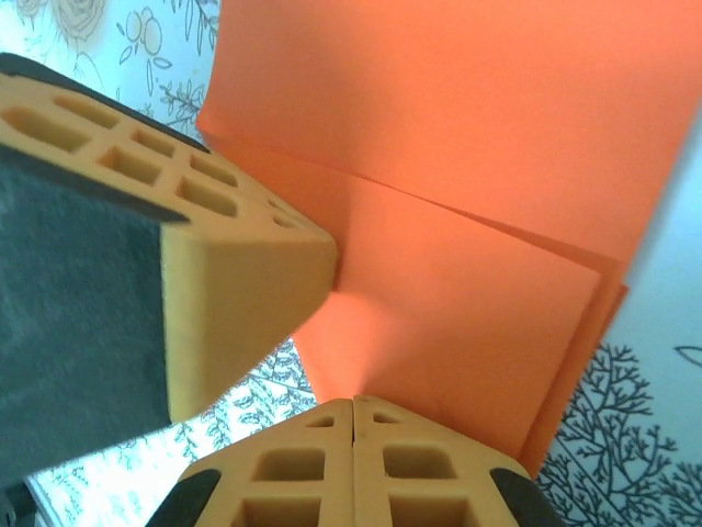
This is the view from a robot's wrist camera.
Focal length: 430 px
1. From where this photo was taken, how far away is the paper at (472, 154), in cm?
The depth is 7.2 cm.
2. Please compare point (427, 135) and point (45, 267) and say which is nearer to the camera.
The closer one is point (45, 267).
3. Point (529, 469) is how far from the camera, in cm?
Point (529, 469) sits about 7.4 cm away.
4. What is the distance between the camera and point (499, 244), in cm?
That's 7.1 cm.
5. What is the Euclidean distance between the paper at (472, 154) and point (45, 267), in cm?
Around 6.4 cm.
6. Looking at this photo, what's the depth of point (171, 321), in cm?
About 6.1 cm from the camera.
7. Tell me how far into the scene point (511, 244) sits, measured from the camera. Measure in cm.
Approximately 7.0 cm.
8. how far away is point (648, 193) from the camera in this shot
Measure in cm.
I'd say 5.9 cm.
